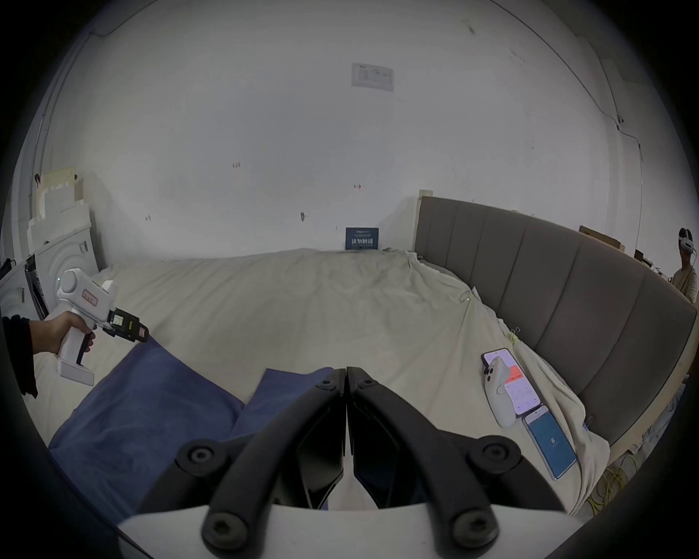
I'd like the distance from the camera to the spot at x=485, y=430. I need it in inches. Roughly 8.9 in from the viewpoint.
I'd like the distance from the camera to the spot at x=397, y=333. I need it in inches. Roughly 17.6 in from the viewpoint.
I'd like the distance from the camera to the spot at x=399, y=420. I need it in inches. Roughly 2.3 in from the viewpoint.
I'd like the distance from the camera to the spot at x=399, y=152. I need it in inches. Roughly 36.2 in from the viewpoint.
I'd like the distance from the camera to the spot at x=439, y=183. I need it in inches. Roughly 40.0 in from the viewpoint.
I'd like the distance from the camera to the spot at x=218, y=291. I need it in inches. Roughly 23.4 in from the viewpoint.
